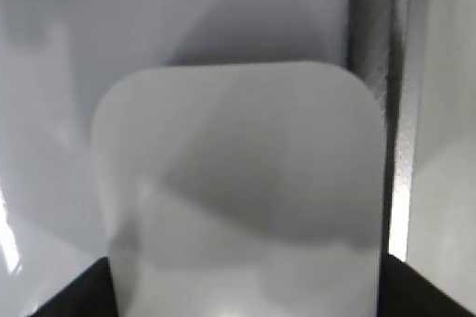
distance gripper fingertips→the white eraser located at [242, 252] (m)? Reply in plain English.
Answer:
The Euclidean distance from the gripper fingertips to the white eraser located at [242, 252] is 0.021 metres.
